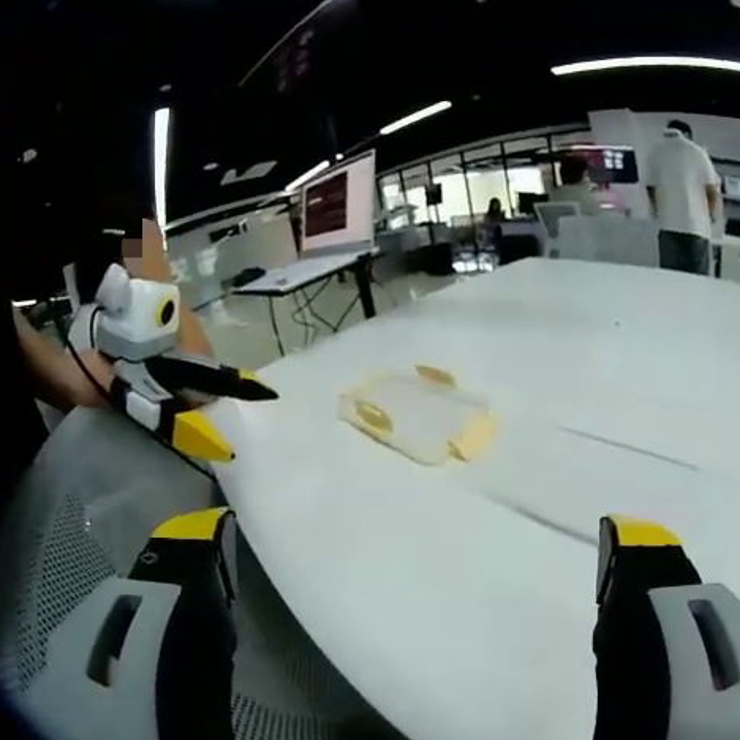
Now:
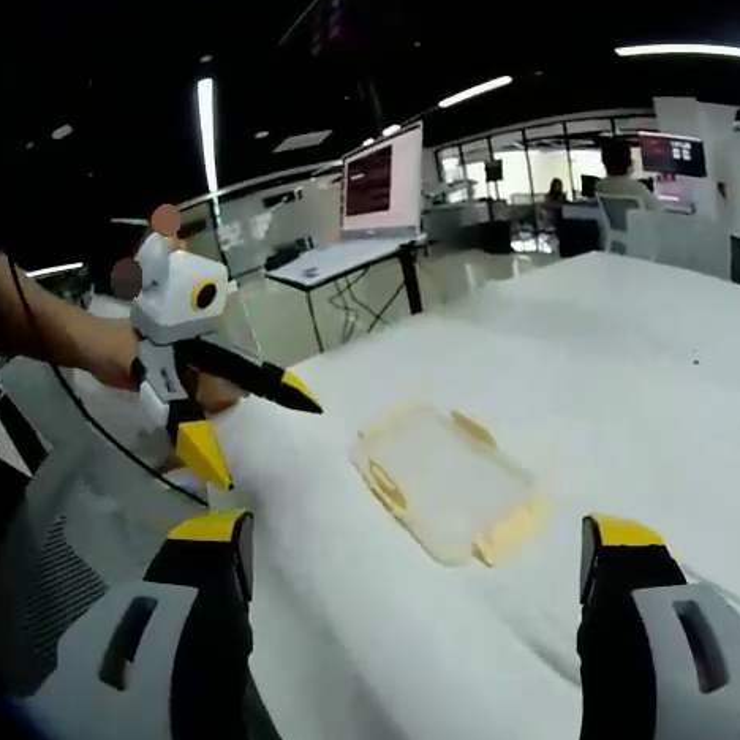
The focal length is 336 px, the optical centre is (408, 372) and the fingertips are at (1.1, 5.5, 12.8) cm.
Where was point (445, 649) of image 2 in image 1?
[442, 522]
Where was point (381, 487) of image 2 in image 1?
[369, 421]
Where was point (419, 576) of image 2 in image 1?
[407, 477]
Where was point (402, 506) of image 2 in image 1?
[388, 430]
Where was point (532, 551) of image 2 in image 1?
[496, 448]
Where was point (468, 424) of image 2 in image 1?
[433, 372]
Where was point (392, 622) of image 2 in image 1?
[394, 512]
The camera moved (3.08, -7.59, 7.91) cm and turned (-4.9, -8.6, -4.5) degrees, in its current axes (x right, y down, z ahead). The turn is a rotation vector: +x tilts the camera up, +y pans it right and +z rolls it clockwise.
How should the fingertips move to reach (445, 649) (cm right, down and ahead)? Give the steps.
Same point in image 1: (442, 522)
Lens distortion: too large to triangulate
Depth ≈ 15.5 cm
Right of the camera ≈ 2.3 cm
Down from the camera ≈ 17.2 cm
Offset = (right, down, depth) − fingertips = (2.3, 17.2, 15.5) − (1.1, 5.5, 12.8) = (1.2, 11.7, 2.7) cm
Would closing now pinch that exact spot? no
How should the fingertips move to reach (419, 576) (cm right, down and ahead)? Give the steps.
Same point in image 1: (407, 477)
Lens distortion: too large to triangulate
Depth ≈ 20.7 cm
Right of the camera ≈ 0.8 cm
Down from the camera ≈ 14.5 cm
Offset = (right, down, depth) − fingertips = (0.8, 14.5, 20.7) − (1.1, 5.5, 12.8) = (-0.3, 9.0, 7.9) cm
Would closing now pinch that exact spot? no
